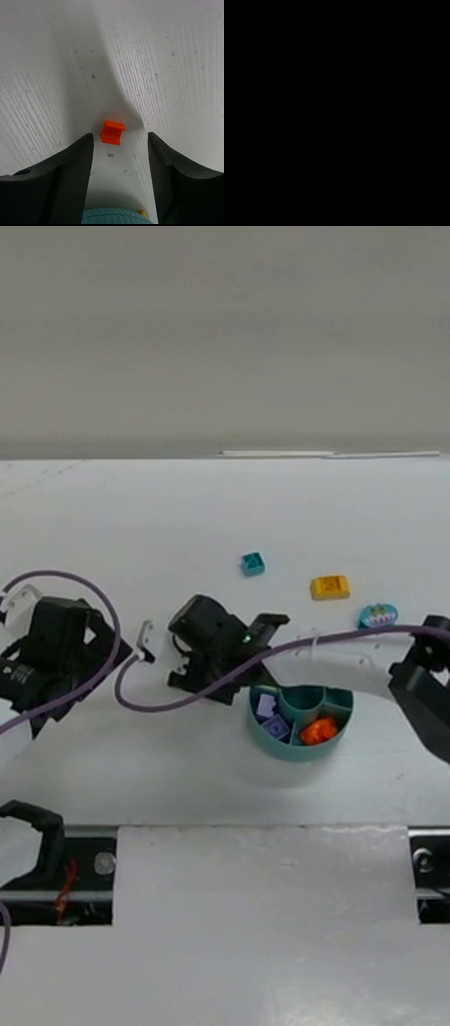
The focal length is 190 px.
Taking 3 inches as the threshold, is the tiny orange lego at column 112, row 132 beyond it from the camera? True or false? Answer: True.
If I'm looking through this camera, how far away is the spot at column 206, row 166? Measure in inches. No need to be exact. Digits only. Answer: 7
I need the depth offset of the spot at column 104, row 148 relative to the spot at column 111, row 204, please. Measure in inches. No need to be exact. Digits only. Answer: -1
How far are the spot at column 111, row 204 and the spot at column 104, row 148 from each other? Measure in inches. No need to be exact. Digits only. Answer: 3
